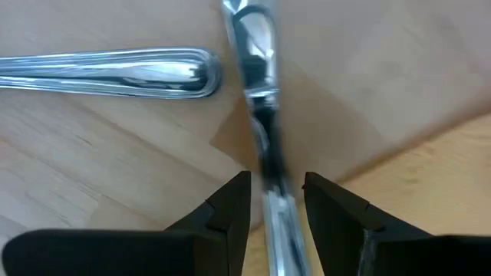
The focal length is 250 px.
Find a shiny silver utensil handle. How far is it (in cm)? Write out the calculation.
Location: (167, 73)
Endpoints: (110, 50), (110, 94)
Span in pixels = 94 - 50 = 44 px
Physical span ~ 1.7 cm
Distance from the camera = focal length * physical span / span in pixels = 250 * 1.7 / 44 = 9.7 cm
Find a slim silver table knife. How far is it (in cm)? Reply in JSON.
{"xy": [249, 14], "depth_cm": 9.6}
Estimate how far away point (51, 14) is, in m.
0.094
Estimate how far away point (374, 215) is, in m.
0.066
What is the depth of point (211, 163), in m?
0.113
